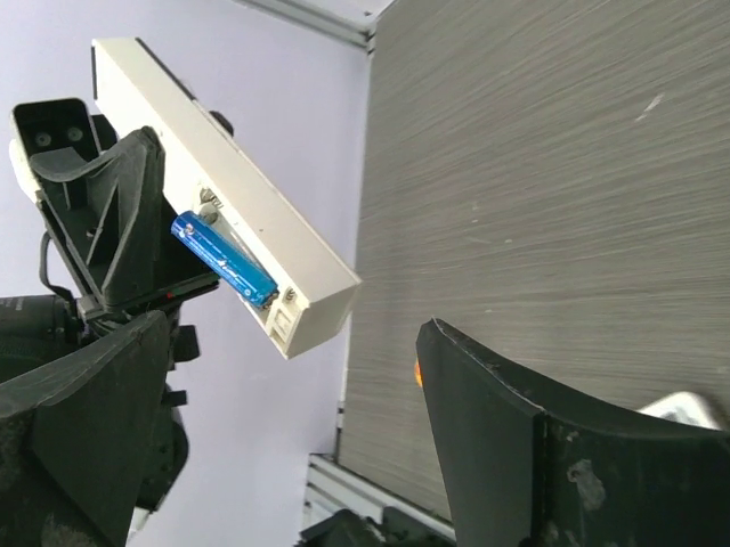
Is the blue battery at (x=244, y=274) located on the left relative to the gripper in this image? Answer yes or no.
yes

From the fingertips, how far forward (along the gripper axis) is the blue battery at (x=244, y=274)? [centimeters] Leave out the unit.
1.7

